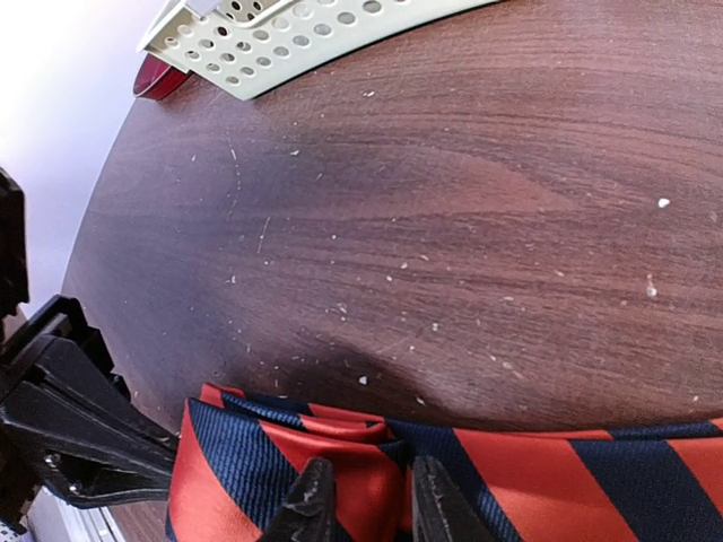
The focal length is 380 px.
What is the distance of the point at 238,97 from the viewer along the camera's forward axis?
22.4 cm

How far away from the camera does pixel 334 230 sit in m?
0.152

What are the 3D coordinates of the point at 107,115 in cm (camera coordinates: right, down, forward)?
(-41.7, -24.6, 48.8)

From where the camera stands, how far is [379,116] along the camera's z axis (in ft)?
0.516

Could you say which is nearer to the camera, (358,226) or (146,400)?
(358,226)

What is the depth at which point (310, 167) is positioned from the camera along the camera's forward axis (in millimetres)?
173

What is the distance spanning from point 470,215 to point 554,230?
1.10 inches

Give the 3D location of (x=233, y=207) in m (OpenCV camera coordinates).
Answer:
(-0.074, -0.034, 0.202)

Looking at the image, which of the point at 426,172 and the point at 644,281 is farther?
the point at 426,172

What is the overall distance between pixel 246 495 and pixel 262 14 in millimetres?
193

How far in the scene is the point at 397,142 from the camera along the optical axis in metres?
0.147

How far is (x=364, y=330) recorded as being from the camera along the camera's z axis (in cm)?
13.1

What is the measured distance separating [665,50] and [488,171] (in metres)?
0.083

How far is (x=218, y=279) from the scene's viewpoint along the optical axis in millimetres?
191

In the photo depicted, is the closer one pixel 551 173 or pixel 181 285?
pixel 551 173

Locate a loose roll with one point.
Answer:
(281, 452)

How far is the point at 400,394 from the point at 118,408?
99mm

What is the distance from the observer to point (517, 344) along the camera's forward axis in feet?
0.329
